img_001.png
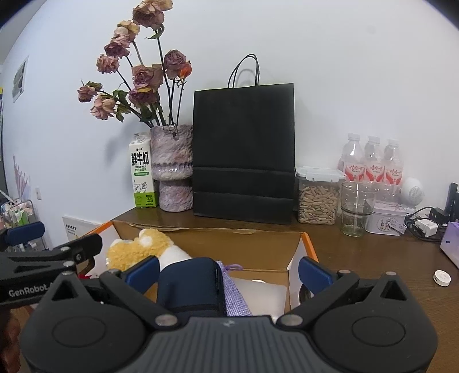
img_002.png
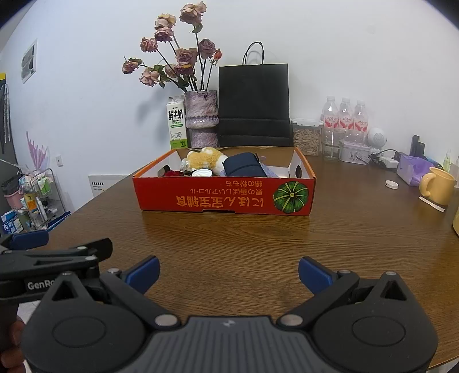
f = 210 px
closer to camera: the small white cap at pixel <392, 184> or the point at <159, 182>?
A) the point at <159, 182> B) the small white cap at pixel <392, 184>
A)
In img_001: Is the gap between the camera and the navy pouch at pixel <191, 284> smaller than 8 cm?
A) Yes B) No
B)
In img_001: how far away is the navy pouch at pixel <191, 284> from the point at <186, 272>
1.9 cm.
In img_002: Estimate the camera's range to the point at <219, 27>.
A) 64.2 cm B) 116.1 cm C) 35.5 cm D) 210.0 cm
A)
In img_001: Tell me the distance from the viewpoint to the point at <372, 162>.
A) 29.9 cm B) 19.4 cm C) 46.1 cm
C)
